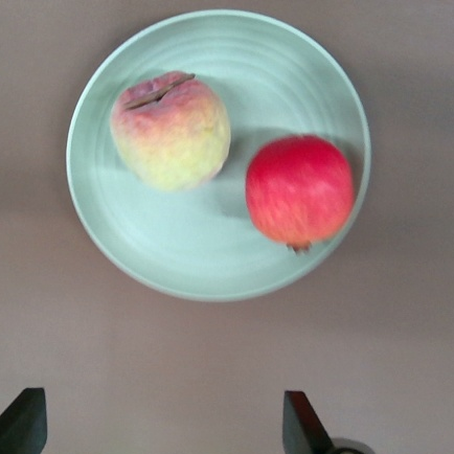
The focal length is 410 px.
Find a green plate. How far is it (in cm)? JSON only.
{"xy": [172, 262], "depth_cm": 36.1}
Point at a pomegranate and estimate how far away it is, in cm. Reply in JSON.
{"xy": [299, 191], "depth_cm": 25.7}
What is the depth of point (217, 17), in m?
0.254
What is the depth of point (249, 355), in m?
0.433
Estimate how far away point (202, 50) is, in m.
0.273
